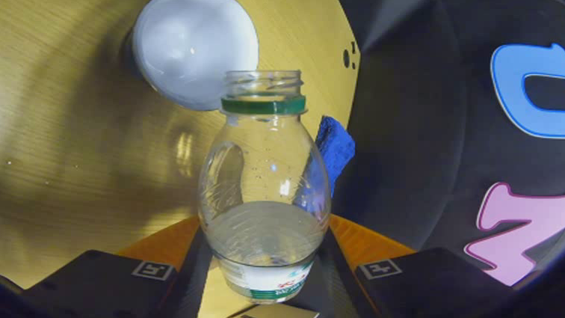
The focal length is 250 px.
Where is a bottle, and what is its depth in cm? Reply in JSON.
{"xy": [264, 179], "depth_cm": 9.3}
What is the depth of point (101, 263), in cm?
7.0
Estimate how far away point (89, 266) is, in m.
0.066
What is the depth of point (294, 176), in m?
0.095
